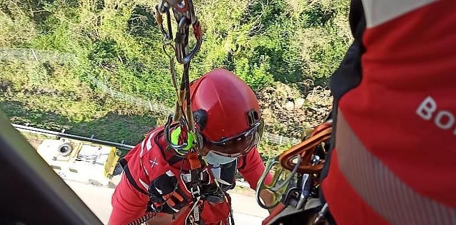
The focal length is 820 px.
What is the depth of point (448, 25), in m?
1.363
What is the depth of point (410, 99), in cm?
139.4
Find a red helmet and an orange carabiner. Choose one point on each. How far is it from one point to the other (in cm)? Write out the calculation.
Red helmet: pixel (225, 113), depth ≈ 246.3 cm
Orange carabiner: pixel (307, 151), depth ≈ 175.0 cm
Difference in the image plane ≈ 19.3 cm
Depth difference = 246.3 − 175.0 = 71.3 cm
Straight-line distance = √(difference in the image plane² + depth difference²) = √(19.3² + 71.3²) = 73.9 cm
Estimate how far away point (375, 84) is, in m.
1.424
